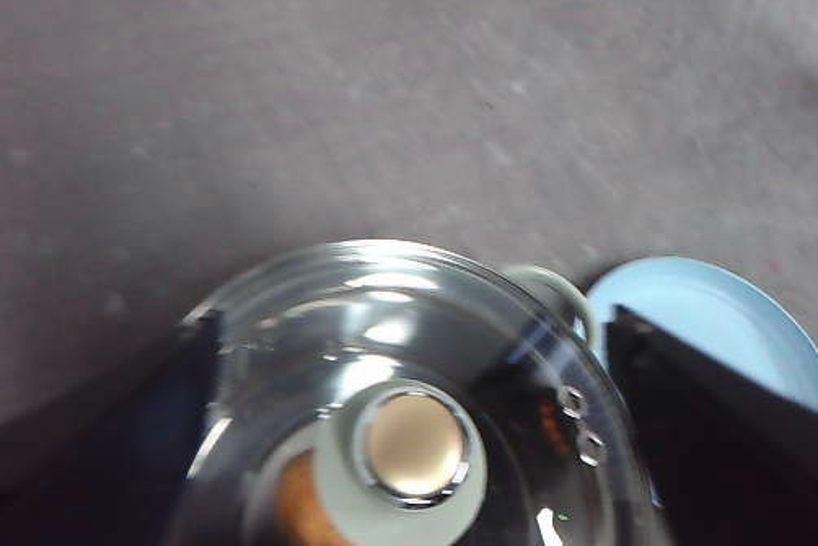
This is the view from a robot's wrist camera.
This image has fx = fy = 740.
Using the usual image convention with the origin at the top-left corner, which has a smaller row index: the lid @ column 373, row 312 or the knob @ column 408, row 465? the lid
Would nudging the orange-brown potato @ column 308, row 528 a little to the right in the camera's view make the gap between the orange-brown potato @ column 308, row 528 and the gripper smaller or larger? smaller
If the photo is cropped starting at the lower edge, would the orange-brown potato @ column 308, row 528 be removed before the lid @ column 373, row 312? yes
